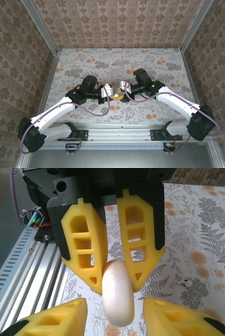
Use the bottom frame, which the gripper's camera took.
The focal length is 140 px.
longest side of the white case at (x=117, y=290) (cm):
4
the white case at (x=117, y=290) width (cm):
2
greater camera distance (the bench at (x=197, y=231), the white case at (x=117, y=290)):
bench
